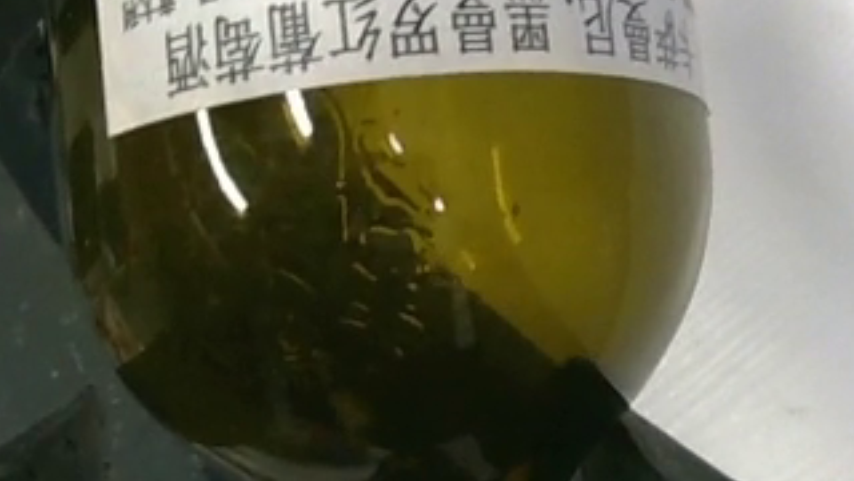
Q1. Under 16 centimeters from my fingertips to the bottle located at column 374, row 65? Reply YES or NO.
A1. YES

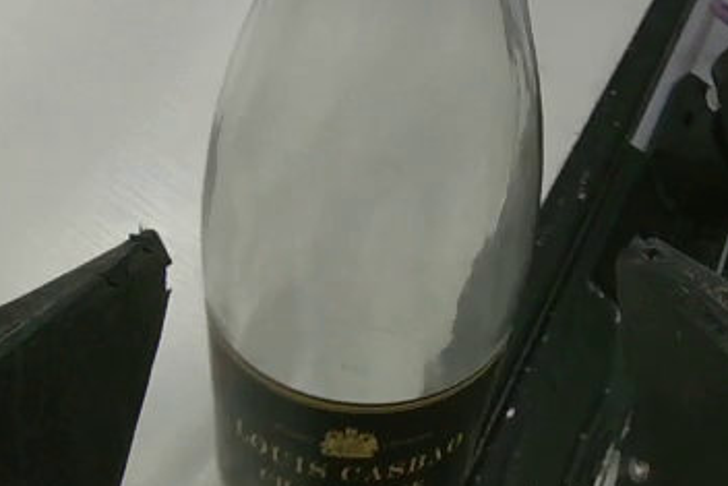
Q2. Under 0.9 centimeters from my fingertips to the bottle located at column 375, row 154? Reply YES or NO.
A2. NO

